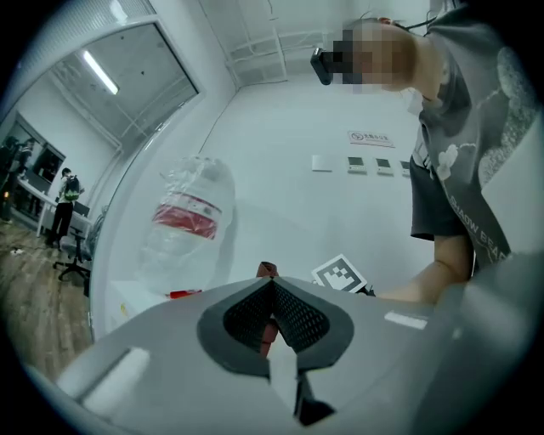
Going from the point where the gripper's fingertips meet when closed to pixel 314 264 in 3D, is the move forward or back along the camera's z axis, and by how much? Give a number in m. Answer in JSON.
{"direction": "forward", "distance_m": 0.277}

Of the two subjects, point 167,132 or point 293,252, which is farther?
point 167,132

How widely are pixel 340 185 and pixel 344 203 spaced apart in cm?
7.9

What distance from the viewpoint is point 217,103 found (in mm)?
1003

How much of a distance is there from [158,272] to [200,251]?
0.400 feet

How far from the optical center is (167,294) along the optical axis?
0.792 feet

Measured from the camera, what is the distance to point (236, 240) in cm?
48.0

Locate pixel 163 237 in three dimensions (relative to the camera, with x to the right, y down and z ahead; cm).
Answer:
(-26.8, 5.3, 26.0)

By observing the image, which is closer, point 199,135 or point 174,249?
point 174,249

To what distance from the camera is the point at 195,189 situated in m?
0.319

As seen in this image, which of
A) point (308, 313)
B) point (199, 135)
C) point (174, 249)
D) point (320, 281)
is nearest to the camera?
point (308, 313)

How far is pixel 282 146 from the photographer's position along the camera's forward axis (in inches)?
24.42

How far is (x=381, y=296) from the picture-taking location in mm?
292

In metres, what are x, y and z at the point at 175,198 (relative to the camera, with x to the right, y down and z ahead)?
(-0.256, -0.047, 0.292)

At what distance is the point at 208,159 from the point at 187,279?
1.151ft

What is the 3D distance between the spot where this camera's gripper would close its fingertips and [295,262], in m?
0.318

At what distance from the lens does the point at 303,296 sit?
7.3 cm

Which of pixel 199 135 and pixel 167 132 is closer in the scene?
pixel 167 132

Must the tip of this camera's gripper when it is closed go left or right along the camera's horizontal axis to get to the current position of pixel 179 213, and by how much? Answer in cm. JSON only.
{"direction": "left", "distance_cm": 24.3}

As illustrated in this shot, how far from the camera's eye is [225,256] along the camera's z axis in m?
0.466

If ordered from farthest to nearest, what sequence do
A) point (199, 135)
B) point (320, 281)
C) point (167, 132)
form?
point (199, 135) > point (167, 132) > point (320, 281)

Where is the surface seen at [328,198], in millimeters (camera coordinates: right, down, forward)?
(212, -66, 457)

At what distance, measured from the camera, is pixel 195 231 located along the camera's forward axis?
30.4 centimetres

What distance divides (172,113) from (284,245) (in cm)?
127.9

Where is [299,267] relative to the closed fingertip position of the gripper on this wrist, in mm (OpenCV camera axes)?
(81, 113, 285)

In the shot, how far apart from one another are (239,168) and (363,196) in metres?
0.581

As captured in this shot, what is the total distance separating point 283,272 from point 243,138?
0.796 meters
